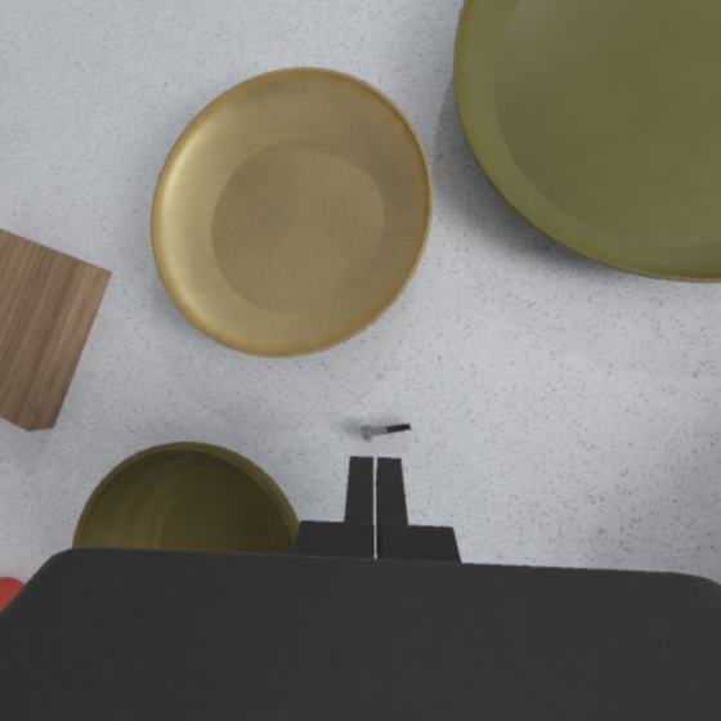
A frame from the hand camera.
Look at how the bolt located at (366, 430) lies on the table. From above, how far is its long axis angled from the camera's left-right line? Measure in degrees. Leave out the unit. 10
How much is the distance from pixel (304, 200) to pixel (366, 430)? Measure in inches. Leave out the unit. 4.5
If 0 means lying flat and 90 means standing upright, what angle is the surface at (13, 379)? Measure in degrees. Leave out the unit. 0
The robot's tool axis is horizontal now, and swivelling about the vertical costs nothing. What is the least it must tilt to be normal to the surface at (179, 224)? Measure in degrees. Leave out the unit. 60
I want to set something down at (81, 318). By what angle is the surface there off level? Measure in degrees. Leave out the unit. 90
